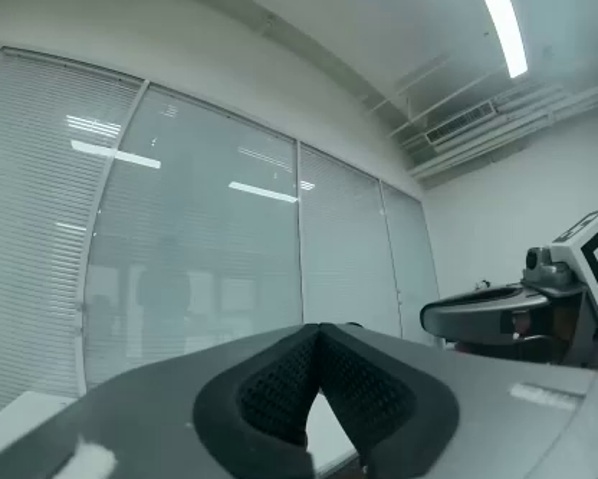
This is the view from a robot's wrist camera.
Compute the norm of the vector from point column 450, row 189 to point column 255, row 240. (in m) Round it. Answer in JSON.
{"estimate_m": 2.44}
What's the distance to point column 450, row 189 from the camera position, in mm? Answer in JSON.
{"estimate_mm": 2243}
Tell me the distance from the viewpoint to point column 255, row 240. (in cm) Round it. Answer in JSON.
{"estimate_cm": 114}
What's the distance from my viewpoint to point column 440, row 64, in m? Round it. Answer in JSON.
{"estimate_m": 1.42}
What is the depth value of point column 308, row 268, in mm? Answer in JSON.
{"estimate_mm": 1287}
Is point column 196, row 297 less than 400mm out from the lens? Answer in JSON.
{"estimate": false}
